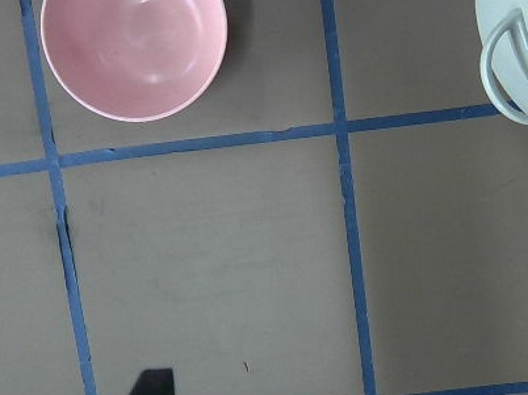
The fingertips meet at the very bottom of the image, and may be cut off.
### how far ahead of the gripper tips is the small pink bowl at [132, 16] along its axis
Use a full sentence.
To be level with the small pink bowl at [132, 16], the gripper must still advance 33.6 cm.

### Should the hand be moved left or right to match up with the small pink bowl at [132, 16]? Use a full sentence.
With respect to the fingers, the small pink bowl at [132, 16] is located on the left.

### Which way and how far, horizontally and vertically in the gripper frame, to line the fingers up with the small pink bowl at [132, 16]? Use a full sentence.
The alignment correction needed for the small pink bowl at [132, 16] in the tool frame is 15.3 cm left and 13.9 cm up.

